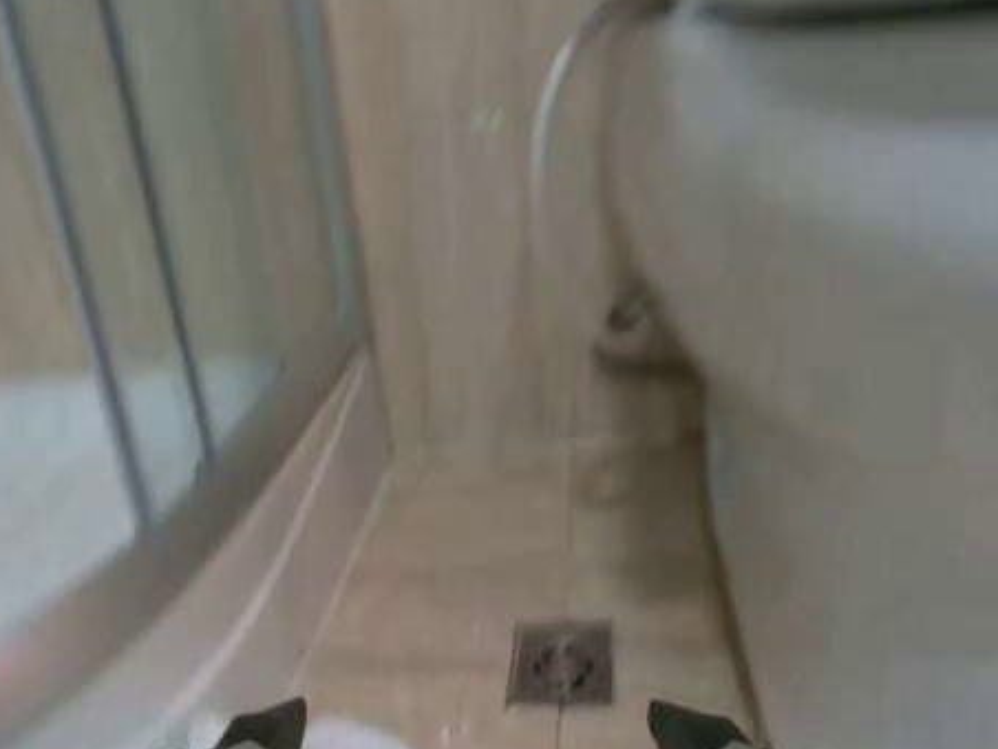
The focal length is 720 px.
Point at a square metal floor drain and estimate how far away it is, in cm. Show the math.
Position in the image: (559, 666)
Edge pixels: (513, 662), (612, 662)
Span in the image = 612 − 513 = 99 px
Real span ≈ 9.4 cm
Depth = focal length × real span / span in the image = 720 × 9.4 / 99 = 68.4 cm
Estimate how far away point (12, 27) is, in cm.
47.6
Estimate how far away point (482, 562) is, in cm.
82.9
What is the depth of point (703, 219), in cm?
38.2
